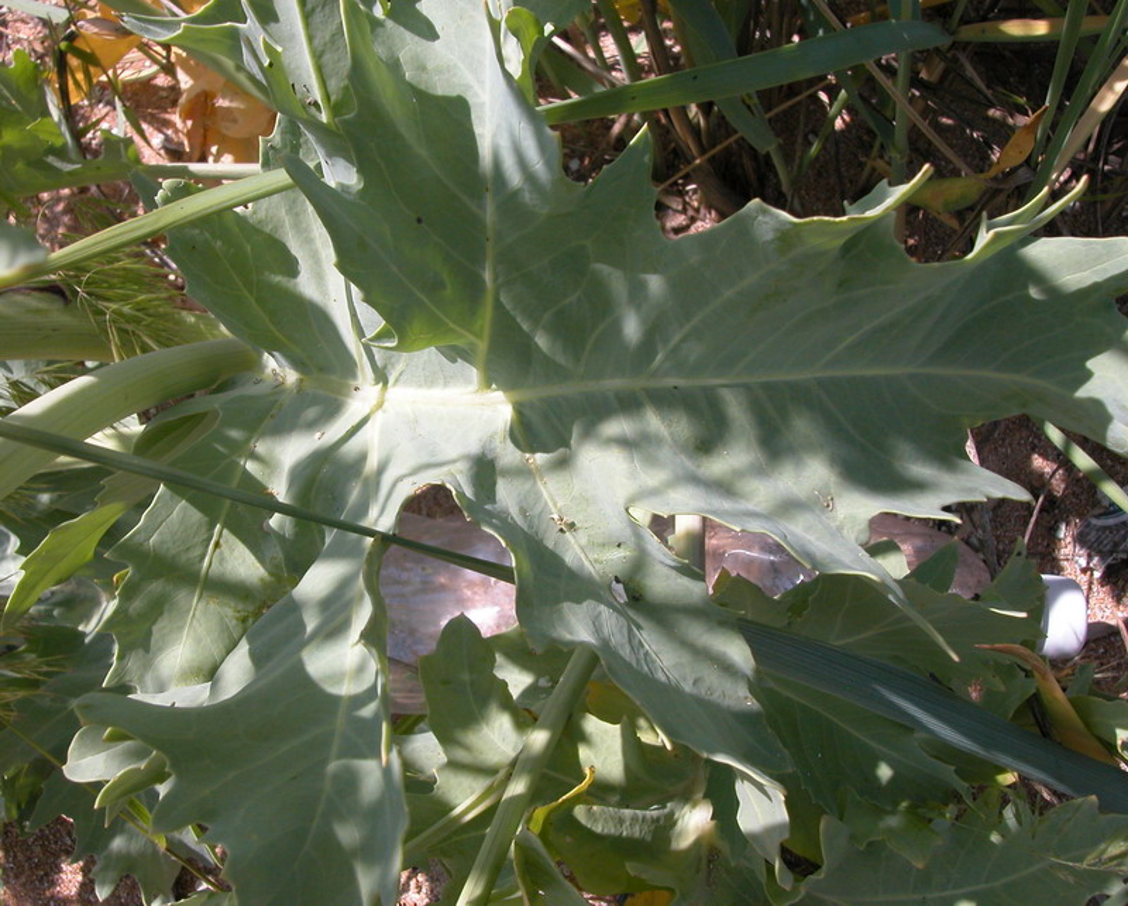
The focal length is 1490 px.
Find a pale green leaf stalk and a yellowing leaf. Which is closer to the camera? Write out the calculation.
Pale green leaf stalk: at (526, 778), depth: about 46.2 cm
Yellowing leaf: at (1056, 706), depth: about 53.7 cm
Depths: 46.2 < 53.7
Closer: pale green leaf stalk
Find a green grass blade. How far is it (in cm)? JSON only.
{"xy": [753, 71], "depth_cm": 47.9}
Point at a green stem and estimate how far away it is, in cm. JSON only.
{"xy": [127, 171], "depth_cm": 56.2}
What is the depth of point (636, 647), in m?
0.42
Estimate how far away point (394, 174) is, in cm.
40.7
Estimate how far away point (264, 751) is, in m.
0.42
